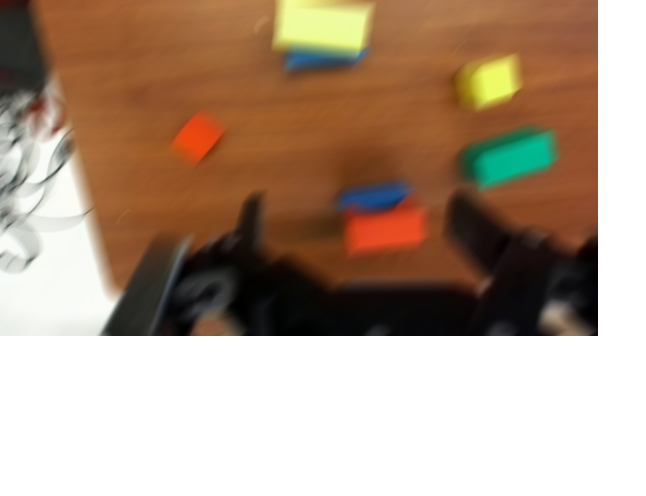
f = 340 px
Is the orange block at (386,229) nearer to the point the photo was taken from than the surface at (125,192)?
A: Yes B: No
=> A
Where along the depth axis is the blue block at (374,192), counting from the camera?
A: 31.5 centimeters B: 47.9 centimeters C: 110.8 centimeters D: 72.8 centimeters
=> A
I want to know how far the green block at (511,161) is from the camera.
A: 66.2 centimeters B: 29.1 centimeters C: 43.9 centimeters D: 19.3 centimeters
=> B
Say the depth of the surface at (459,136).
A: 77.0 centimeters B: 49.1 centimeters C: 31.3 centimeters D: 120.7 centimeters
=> C
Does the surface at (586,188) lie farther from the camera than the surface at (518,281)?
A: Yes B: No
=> A
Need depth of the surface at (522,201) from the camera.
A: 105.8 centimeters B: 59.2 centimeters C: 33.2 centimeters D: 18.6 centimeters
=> C
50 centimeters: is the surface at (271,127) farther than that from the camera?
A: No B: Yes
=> A
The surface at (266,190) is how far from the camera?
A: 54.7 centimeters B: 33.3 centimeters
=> B
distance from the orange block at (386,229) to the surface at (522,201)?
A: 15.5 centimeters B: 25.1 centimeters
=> A
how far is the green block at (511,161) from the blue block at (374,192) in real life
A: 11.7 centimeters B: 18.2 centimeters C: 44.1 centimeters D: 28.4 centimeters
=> A
